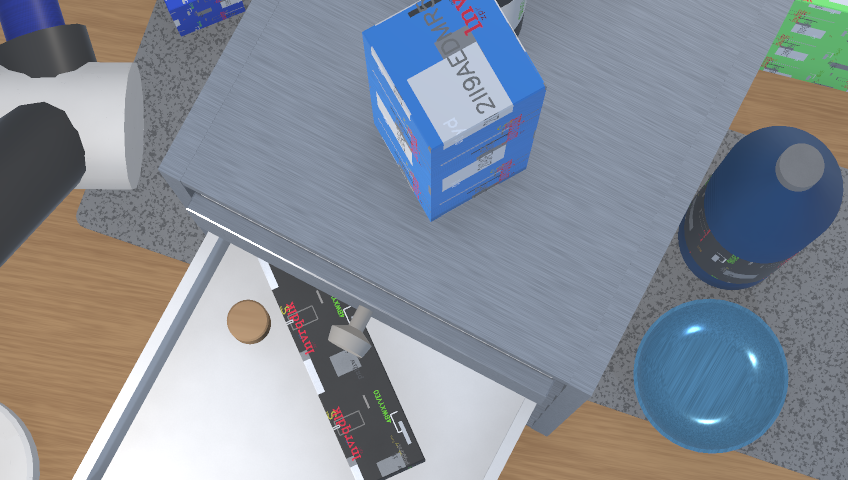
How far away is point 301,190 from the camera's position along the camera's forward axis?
117.3 cm

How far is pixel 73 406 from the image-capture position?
1.598 meters

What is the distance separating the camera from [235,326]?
4.291ft

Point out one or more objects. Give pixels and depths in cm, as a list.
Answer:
- cylinder (248, 321): 130.8 cm

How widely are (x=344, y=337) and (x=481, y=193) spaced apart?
123 mm

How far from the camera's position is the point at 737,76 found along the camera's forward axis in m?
1.182

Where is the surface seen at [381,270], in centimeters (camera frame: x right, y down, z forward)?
(-2.5, 1.8, 116.5)

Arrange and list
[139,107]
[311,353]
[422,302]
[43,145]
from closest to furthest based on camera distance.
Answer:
[422,302] → [311,353] → [43,145] → [139,107]

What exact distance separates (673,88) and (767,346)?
45.6cm

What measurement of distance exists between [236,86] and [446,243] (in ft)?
0.522

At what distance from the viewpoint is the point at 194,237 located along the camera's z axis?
5.304 feet

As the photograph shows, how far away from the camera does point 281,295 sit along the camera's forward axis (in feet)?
4.244

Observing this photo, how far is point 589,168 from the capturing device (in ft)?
3.853

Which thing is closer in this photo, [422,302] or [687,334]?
[422,302]

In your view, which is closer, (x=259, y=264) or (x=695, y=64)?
(x=695, y=64)

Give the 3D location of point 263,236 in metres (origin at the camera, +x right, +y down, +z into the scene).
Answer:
(-0.097, -0.002, 1.186)

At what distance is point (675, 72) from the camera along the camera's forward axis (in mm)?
1183

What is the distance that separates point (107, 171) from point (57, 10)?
0.137m
